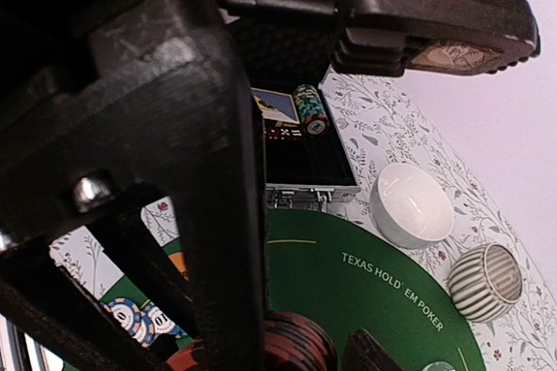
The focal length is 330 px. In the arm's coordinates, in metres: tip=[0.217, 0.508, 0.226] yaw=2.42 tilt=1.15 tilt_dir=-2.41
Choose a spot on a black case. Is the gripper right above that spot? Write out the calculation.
Black case: pixel (300, 157)
Going straight down, the gripper lands at: (262, 348)
Error right in the image ≈ 0.104 m
Error up in the image ≈ 0.280 m
Image right, in the arm's axes = (cos(yaw), sin(yaw)) = (cos(2.42), sin(2.42)) = (-0.751, 0.661)
Image up, in the arm's axes = (-sin(yaw), cos(yaw)) = (-0.661, -0.751)
Move = error right * image right + error up * image up = 0.104 * (-0.751, 0.661) + 0.280 * (-0.661, -0.751) = (-0.263, -0.142) m
New position = tip + move = (0.217, 0.508) + (-0.263, -0.142) = (-0.046, 0.366) m
Distance to move = sqrt((-0.263)^2 + (-0.142)^2) = 0.299 m
Lined up (within 0.02 m)? 0.299 >= 0.02, so no
